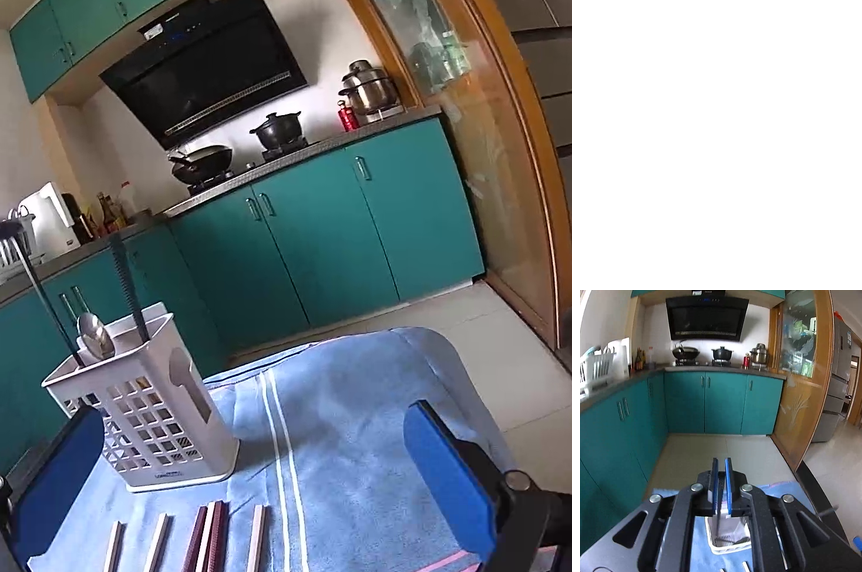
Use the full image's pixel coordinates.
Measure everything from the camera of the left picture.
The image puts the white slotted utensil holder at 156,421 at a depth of 29.1cm.
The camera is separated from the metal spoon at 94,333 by 31.4cm.
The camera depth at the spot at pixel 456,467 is 7.2cm.
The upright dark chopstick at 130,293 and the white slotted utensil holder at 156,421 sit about 12.9cm from each other.
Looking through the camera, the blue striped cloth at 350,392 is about 36.0cm away.
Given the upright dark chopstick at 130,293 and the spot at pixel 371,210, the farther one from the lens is the spot at pixel 371,210.
